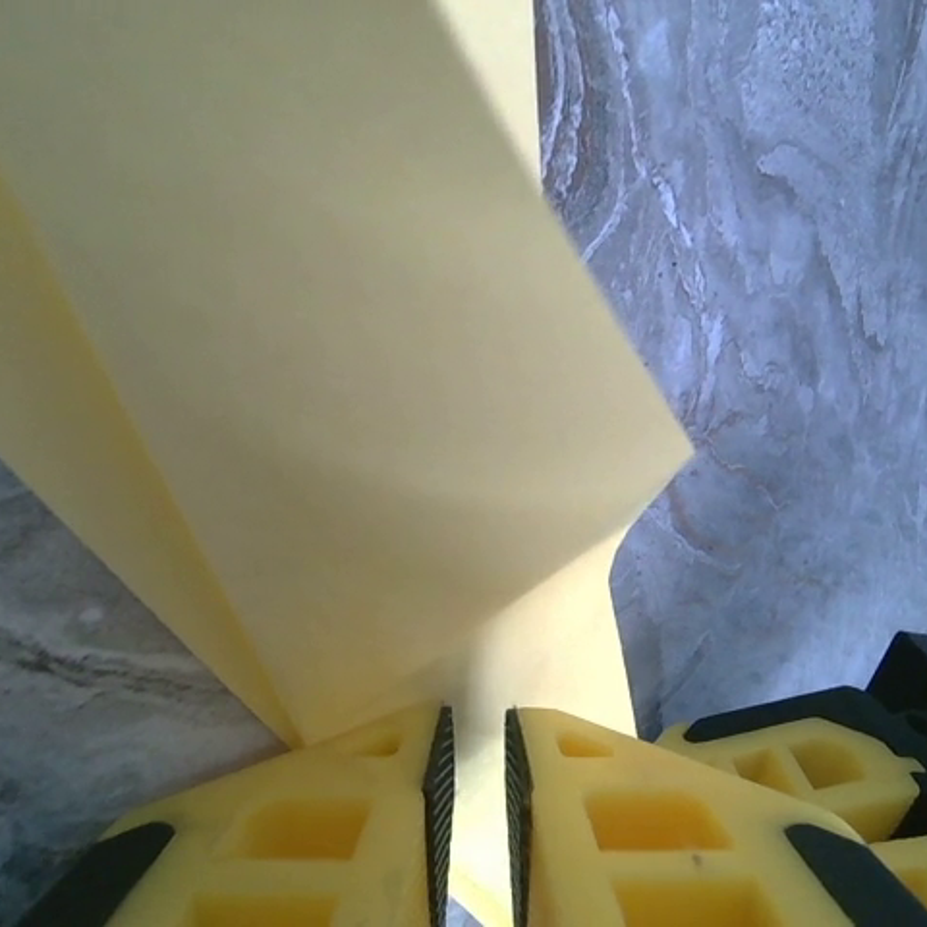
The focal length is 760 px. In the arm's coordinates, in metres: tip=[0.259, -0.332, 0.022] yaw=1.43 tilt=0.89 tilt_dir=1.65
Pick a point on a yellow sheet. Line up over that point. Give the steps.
Yellow sheet: at (236, 271)
Going straight down, the gripper lands at: (455, 737)
Gap right in the picture ~ -0.025 m
Gap up in the picture ~ 0.058 m
Picture right, in the arm's axes = (cos(yaw), sin(yaw)) = (cos(1.43), sin(1.43)) = (0.140, 0.990)
Picture up, in the arm's axes = (-sin(yaw), cos(yaw)) = (-0.990, 0.140)
Move = gap right * picture right + gap up * picture up = -0.025 * (0.140, 0.990) + 0.058 * (-0.990, 0.140) = (-0.061, -0.017) m
New position = tip + move = (0.259, -0.332) + (-0.061, -0.017) = (0.198, -0.349) m
Length of the move = sqrt((-0.061)**2 + (-0.017)**2) = 0.063 m
Lined up to begin with (within 0.02 m)? 0.063 >= 0.02, so no
